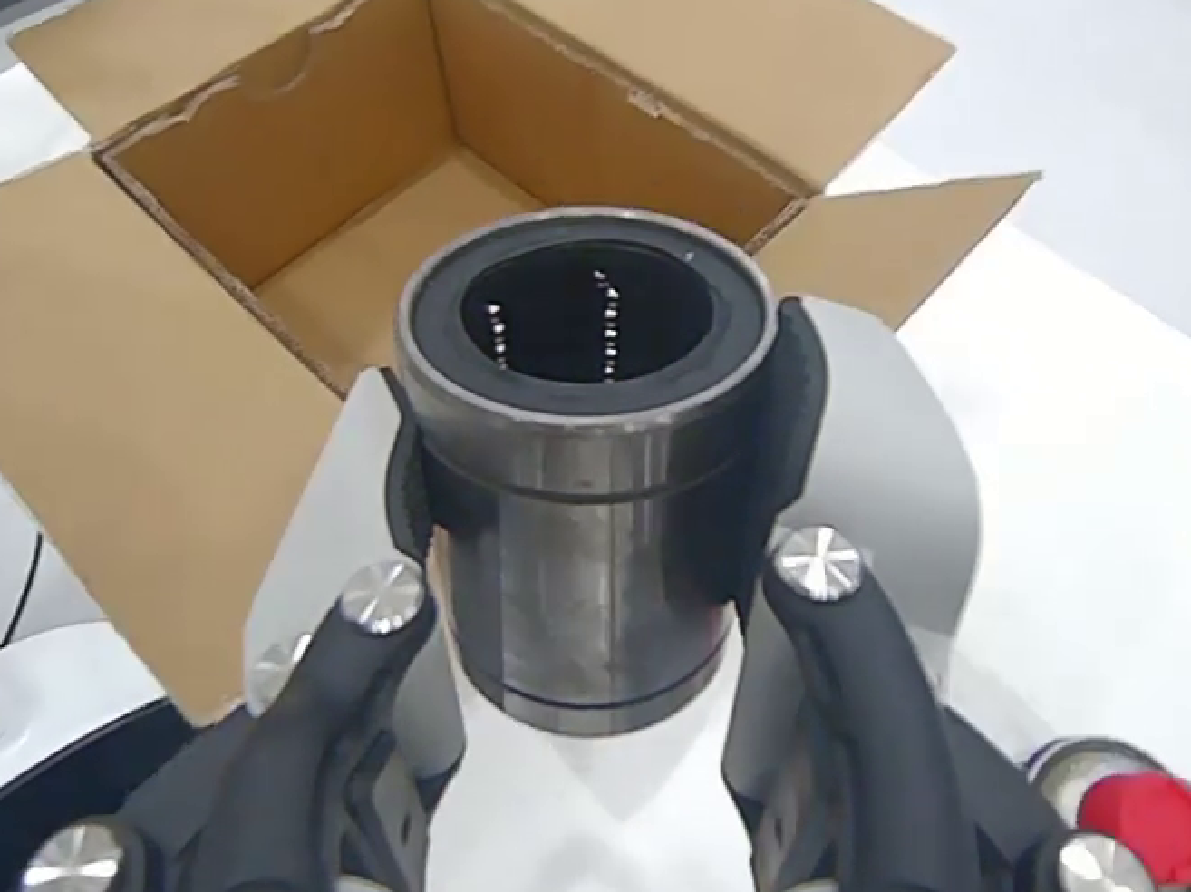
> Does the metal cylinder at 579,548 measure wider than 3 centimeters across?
yes
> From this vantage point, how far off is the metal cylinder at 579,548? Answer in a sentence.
From the lens, the metal cylinder at 579,548 is about 10.8 centimeters away.
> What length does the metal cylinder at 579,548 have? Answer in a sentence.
The length of the metal cylinder at 579,548 is about 7.7 centimeters.
